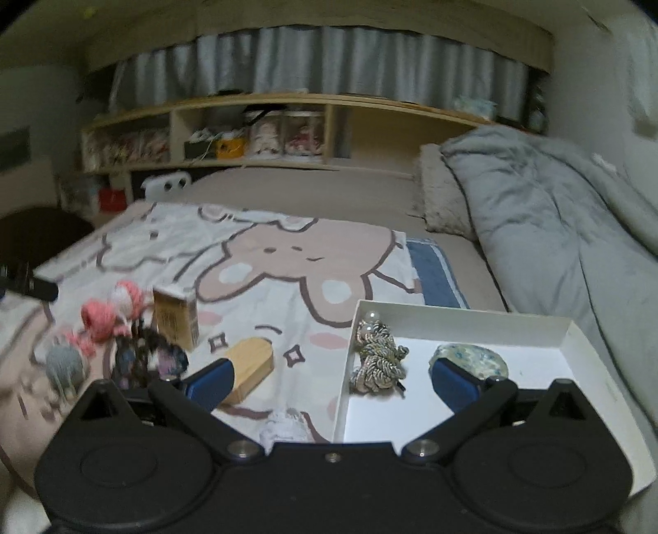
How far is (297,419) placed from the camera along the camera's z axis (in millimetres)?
233

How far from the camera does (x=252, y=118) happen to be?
110.6cm

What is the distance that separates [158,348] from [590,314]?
1.809 ft

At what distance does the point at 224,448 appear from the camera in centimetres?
5.4

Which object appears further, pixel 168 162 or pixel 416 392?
pixel 168 162

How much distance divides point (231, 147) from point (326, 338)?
115.7 centimetres

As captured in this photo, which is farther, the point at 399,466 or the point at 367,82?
the point at 367,82

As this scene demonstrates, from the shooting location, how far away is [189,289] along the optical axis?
0.319 meters

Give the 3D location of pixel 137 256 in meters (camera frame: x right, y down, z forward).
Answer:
(-0.381, -0.054, 0.495)

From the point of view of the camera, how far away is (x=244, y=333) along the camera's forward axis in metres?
0.374

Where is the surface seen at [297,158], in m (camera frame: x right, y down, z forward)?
(-0.163, -0.525, 1.192)

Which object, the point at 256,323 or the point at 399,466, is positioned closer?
the point at 399,466

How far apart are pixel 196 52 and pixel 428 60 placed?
47.31 inches

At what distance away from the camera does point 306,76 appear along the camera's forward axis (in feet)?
3.997

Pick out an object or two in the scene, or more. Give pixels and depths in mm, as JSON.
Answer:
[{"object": "long wooden shelf", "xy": [288, 107], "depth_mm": 1127}, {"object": "pale wooden block", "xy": [251, 366], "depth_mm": 306}, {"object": "white box", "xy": [452, 316], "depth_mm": 365}]

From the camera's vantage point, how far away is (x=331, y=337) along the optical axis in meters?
0.381

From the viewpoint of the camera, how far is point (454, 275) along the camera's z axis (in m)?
0.583

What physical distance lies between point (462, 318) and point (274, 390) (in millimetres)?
243
